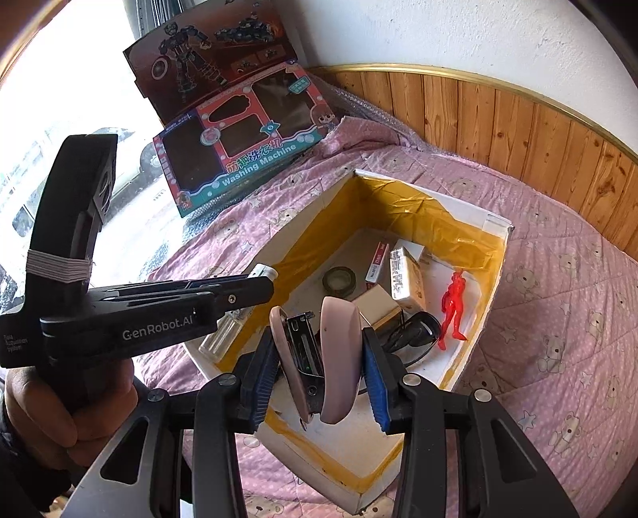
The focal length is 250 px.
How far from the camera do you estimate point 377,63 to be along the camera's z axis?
0.454 m

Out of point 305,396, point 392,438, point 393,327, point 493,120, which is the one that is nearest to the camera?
point 305,396

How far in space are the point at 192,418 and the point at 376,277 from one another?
268 mm

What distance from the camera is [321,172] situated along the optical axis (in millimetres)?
546

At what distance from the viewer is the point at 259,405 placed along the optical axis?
75mm

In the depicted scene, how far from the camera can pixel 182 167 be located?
0.535 m

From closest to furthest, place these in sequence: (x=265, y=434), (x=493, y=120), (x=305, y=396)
(x=305, y=396) < (x=265, y=434) < (x=493, y=120)

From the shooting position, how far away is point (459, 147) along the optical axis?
1.593ft

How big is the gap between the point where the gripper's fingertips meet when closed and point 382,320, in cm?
14.8

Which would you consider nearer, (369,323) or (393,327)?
(369,323)

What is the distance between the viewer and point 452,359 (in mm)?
243

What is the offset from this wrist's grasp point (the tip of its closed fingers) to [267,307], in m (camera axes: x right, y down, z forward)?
(-0.066, 0.011, 0.174)

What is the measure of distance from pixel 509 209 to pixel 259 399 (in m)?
0.518

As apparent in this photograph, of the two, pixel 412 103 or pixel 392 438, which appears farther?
pixel 412 103

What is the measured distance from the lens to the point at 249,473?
0.209 meters

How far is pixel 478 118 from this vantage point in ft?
1.284

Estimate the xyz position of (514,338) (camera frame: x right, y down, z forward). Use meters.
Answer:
(0.257, 0.090, 0.237)

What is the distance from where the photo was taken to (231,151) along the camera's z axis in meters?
0.552

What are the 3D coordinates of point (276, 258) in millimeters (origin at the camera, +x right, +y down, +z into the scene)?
(-49, -14, 284)

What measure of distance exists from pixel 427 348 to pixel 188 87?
80.7cm

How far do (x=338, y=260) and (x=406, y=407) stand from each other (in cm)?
31.4

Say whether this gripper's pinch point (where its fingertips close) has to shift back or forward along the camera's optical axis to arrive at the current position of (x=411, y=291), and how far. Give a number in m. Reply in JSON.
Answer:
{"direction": "forward", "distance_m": 0.136}

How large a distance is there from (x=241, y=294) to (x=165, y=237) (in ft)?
1.763

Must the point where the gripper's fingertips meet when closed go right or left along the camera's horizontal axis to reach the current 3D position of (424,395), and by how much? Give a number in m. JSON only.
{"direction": "right", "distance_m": 0.034}

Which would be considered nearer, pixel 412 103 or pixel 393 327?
pixel 393 327

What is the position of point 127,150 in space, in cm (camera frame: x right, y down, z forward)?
(-346.0, -215.2, 302.8)

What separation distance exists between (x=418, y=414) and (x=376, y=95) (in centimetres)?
71.8
